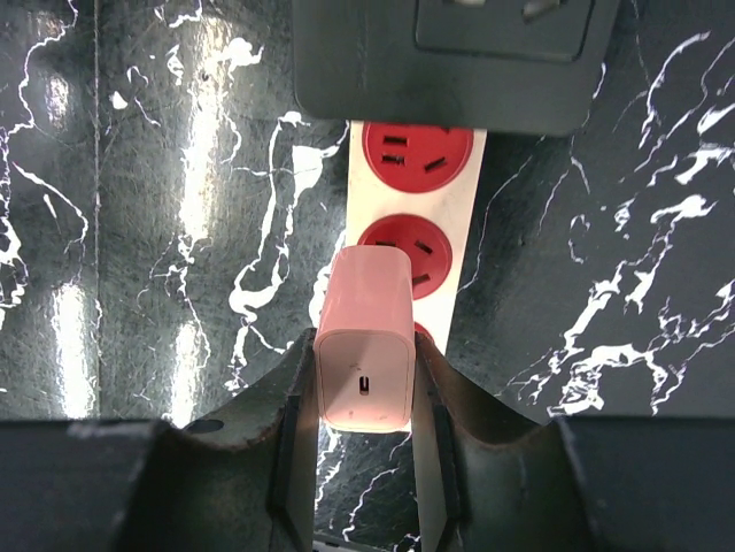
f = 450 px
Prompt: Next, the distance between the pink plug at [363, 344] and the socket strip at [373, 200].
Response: approximately 2.5 in

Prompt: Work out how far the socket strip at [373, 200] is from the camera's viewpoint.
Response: approximately 6.4 in

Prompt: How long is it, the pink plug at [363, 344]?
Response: approximately 2.3 in

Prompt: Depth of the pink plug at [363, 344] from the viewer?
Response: approximately 4.6 in

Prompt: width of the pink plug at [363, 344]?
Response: approximately 1.0 in

